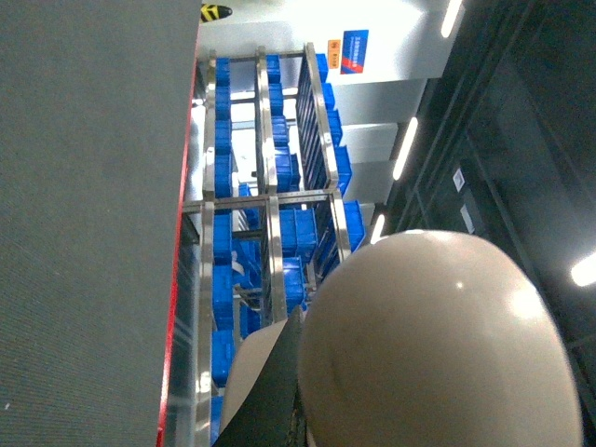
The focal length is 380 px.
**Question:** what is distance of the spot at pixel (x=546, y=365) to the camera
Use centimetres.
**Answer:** Its depth is about 6.9 cm.

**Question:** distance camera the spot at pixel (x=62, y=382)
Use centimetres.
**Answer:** Close to 32.0 cm.

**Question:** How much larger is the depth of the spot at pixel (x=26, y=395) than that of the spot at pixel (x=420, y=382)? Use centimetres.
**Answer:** It's 20.7 cm farther away.

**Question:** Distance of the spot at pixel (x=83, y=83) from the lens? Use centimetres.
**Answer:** Its depth is about 39.0 cm.

